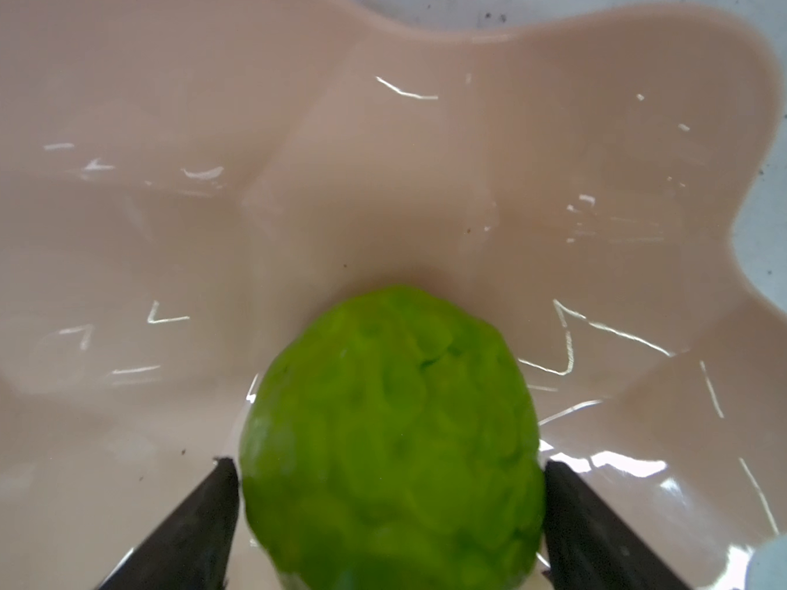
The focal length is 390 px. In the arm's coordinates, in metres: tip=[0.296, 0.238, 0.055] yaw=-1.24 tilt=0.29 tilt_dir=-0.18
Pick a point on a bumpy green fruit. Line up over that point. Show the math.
Bumpy green fruit: pixel (390, 436)
Where the gripper would land: (368, 389)
Offset right in the picture ≈ -0.001 m
Offset up in the picture ≈ 0.025 m (measured in the arm's xy plane; from this camera angle, the point appears below the landing spot)
Picture right, in the arm's axes = (cos(yaw), sin(yaw)) = (cos(-1.24), sin(-1.24)) = (0.325, -0.946)
Picture up, in the arm's axes = (-sin(yaw), cos(yaw)) = (0.946, 0.325)
Move = offset right · picture right + offset up · picture up = -0.001 · (0.325, -0.946) + 0.025 · (0.946, 0.325) = (0.023, 0.009) m
Target = tip + move = (0.296, 0.238) + (0.023, 0.009) = (0.319, 0.247) m
Length of the move = √(0.023² + 0.009²) = 0.025 m
Lined up to begin with (within 0.02 m)? 0.025 ≥ 0.02, so no
